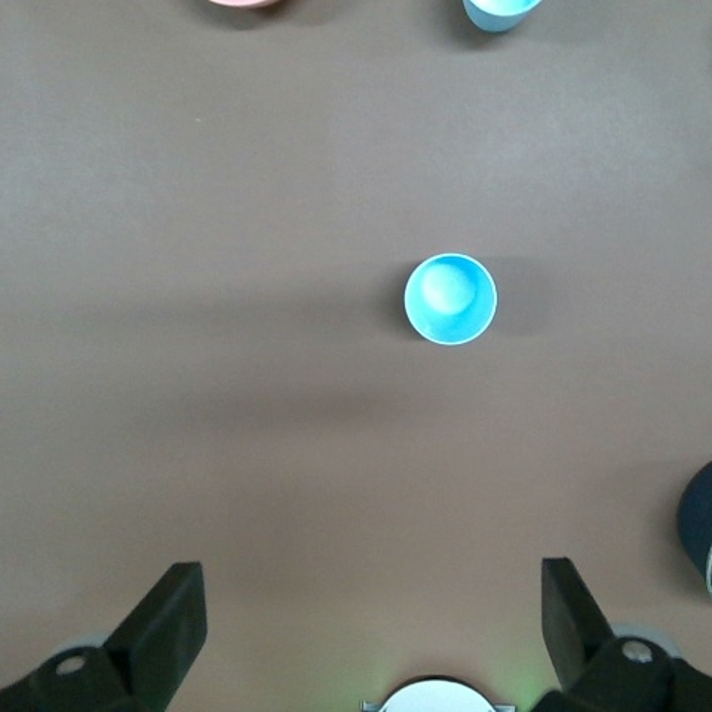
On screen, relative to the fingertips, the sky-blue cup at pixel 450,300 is higher.
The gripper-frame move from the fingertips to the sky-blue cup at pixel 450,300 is 4.9 cm to the right, 7.0 cm up and 38.6 cm forward.
